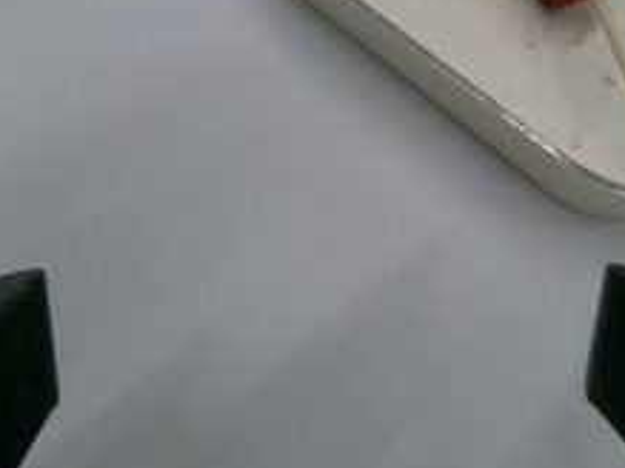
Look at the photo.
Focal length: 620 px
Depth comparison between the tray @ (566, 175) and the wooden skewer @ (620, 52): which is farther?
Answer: The wooden skewer.
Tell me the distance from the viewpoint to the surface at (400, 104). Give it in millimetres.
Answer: Approx. 175 mm.
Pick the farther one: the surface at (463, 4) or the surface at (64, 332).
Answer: The surface at (463, 4).
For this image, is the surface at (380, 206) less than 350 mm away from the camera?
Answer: Yes.
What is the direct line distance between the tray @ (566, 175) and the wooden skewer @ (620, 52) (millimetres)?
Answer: Approx. 60 mm.
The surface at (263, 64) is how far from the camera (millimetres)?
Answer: Approx. 177 mm.
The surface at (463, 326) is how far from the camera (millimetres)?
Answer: Approx. 142 mm.
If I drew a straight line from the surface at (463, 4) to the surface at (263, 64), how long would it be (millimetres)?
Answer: Approx. 66 mm.
